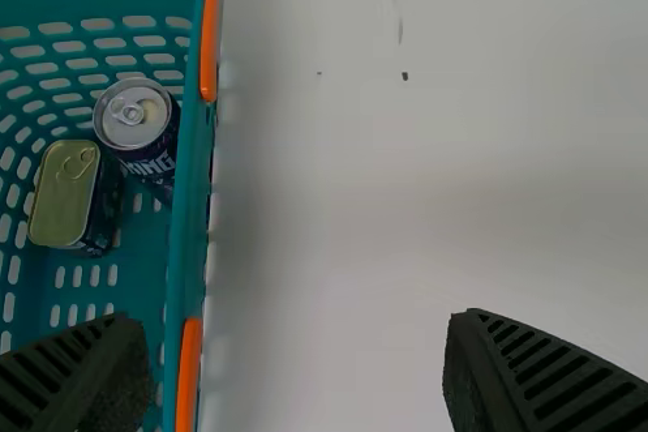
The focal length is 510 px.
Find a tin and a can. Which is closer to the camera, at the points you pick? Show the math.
Tin: pixel (64, 193), depth ~ 44.6 cm
Can: pixel (136, 115), depth ~ 33.6 cm
Depths: 33.6 < 44.6
Closer: can
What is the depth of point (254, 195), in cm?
32.8
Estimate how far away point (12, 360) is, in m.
0.090
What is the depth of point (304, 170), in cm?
32.9
